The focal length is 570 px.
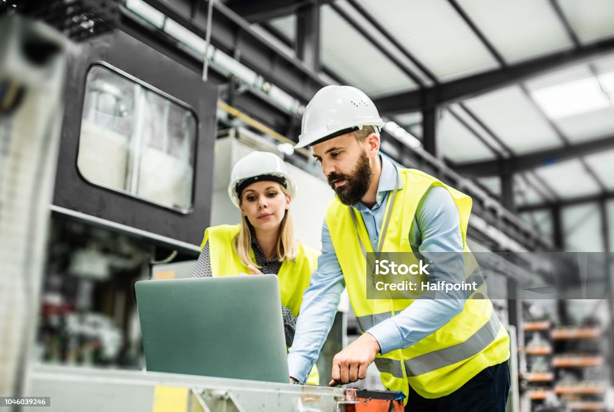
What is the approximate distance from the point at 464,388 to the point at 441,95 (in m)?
5.77

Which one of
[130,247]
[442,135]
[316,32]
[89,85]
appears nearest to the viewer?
[89,85]

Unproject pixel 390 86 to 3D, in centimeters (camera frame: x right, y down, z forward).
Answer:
(103, -146, 703)

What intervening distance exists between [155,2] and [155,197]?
1.23 m

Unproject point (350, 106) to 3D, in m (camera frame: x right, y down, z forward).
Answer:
(0.13, -0.29, 1.68)

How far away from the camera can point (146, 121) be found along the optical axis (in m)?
2.54

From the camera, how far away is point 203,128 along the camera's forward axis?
2829 millimetres

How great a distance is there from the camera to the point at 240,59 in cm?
391

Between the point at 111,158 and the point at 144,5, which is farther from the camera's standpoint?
the point at 144,5

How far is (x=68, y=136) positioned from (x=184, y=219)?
2.32 feet

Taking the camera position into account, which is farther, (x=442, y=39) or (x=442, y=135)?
(x=442, y=135)

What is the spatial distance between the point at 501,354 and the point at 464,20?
505 centimetres

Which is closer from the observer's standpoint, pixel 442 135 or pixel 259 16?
pixel 259 16

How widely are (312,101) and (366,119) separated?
175 mm

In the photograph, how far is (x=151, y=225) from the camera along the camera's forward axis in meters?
2.46

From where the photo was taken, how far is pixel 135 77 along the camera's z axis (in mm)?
2442

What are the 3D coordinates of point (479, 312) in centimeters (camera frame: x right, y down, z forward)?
(47, 29, 156)

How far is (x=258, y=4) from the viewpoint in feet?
16.2

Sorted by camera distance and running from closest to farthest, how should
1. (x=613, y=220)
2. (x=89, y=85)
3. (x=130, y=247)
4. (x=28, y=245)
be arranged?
(x=28, y=245) < (x=89, y=85) < (x=130, y=247) < (x=613, y=220)

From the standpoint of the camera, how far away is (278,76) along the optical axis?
13.9ft

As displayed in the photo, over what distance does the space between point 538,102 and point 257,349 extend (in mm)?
7395

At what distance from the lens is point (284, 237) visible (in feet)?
6.91

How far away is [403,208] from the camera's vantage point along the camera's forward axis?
157cm
